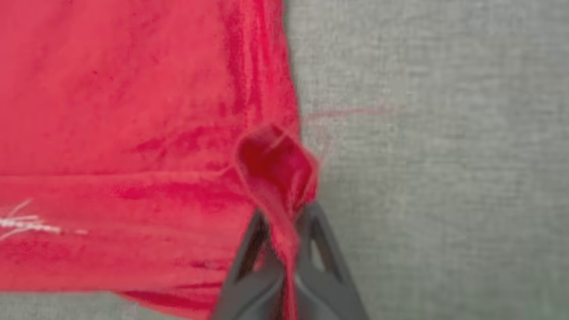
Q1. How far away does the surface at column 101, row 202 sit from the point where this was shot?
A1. about 14.8 centimetres

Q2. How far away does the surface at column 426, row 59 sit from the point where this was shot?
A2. about 14.2 centimetres

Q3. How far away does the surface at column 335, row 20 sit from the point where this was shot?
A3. about 15.2 centimetres

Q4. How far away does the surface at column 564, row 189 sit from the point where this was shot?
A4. about 12.5 centimetres

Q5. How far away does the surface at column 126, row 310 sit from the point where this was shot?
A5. about 14.4 centimetres

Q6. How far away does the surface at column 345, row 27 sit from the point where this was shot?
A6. about 15.0 centimetres

